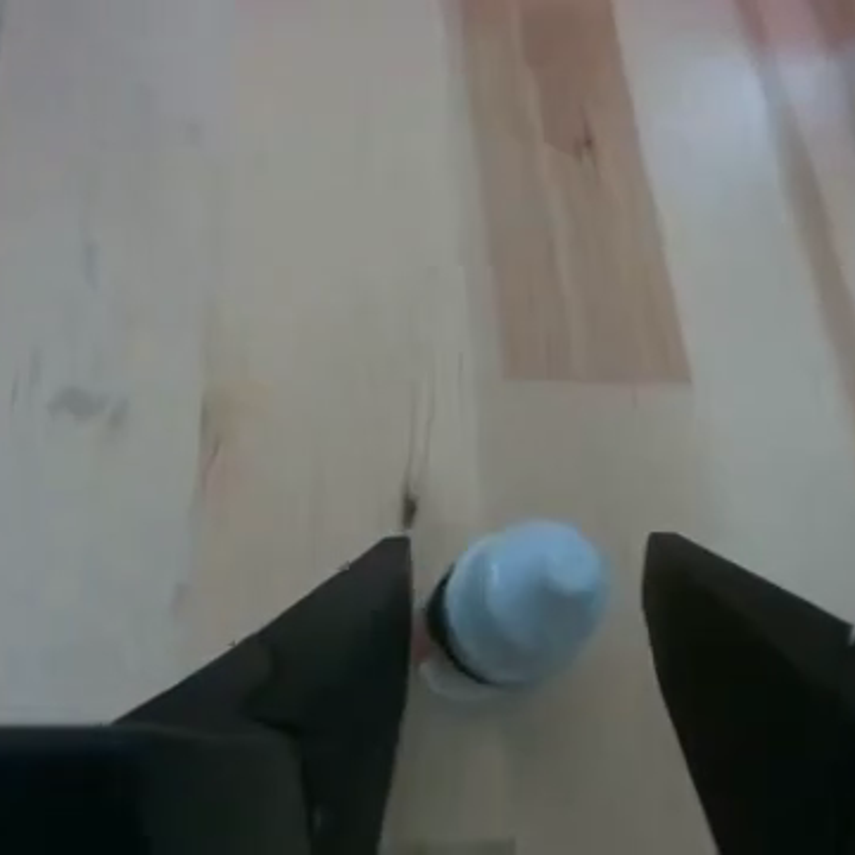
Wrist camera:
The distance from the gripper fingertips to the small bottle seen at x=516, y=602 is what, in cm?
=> Close to 1.5 centimeters.
